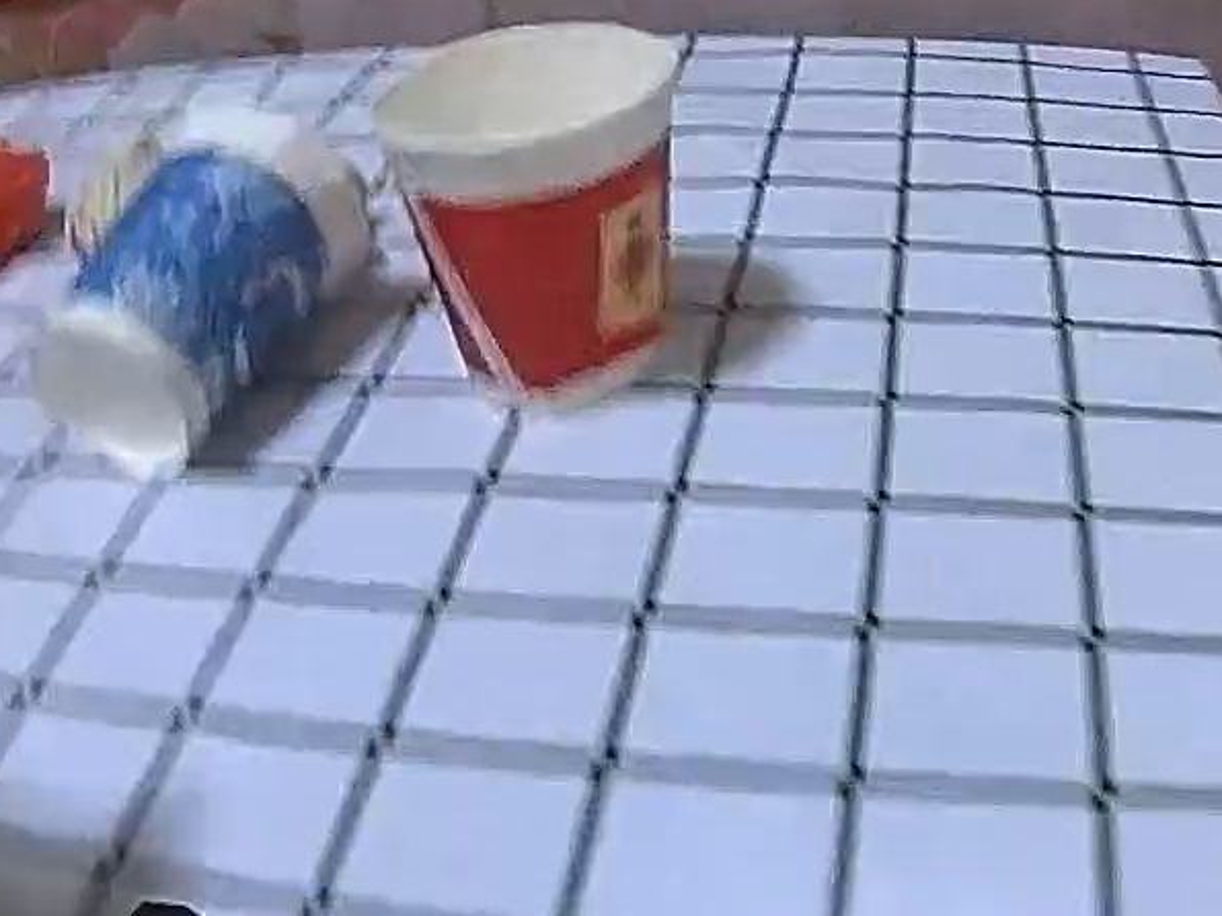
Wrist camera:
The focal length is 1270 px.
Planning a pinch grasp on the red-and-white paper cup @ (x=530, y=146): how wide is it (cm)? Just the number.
5.9
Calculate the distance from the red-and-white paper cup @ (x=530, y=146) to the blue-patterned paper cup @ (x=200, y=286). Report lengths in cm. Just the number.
9.6
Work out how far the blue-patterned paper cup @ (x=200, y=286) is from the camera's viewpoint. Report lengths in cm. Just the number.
28.3
